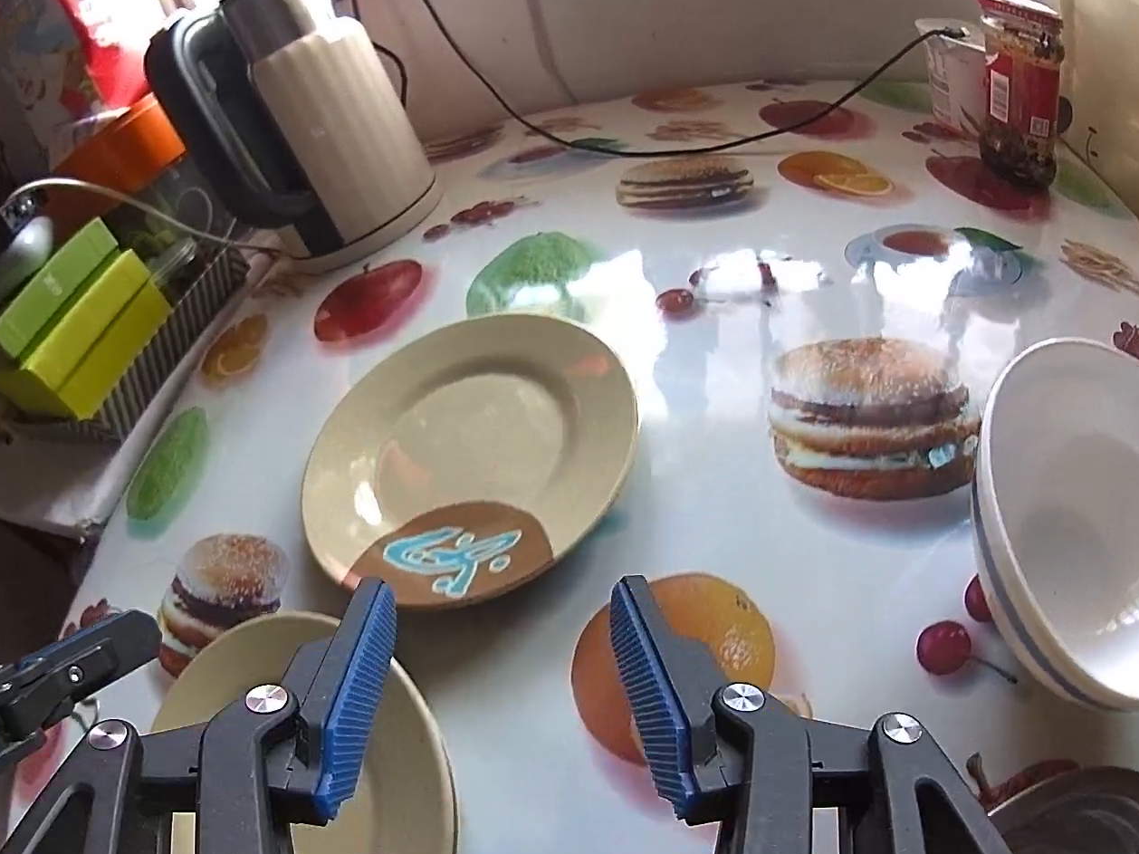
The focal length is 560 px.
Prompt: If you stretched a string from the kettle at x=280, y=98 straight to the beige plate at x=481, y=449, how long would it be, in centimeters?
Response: 28.7

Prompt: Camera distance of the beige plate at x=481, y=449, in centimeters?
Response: 23.2

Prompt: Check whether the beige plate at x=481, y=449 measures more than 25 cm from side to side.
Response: No

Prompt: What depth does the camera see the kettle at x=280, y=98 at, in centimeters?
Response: 30.5

